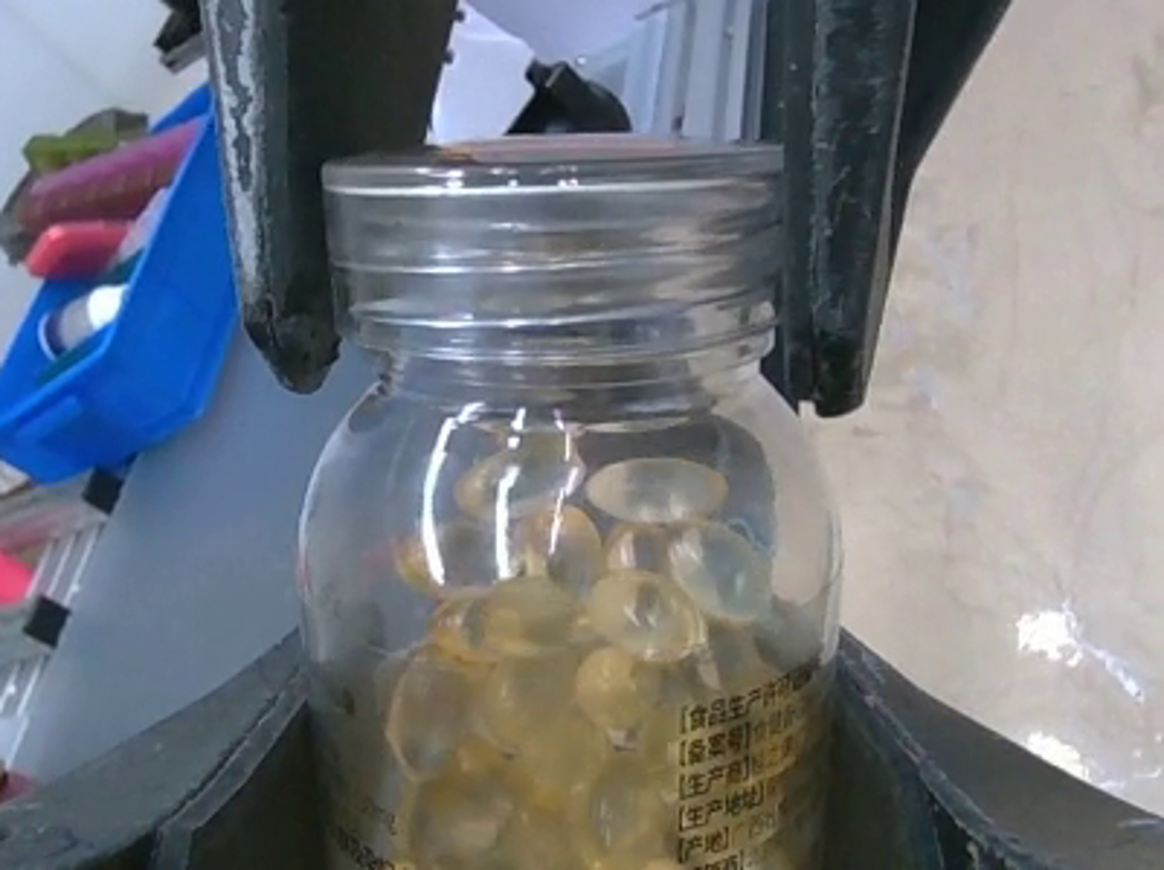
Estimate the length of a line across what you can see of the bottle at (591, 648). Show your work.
Real size ≈ 4.6 cm
Opposite edges: (306, 648), (834, 648)
Size in pixels = 834 - 306 = 528 px
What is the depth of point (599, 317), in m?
0.083
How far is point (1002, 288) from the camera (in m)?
0.474
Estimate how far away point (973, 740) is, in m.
0.096
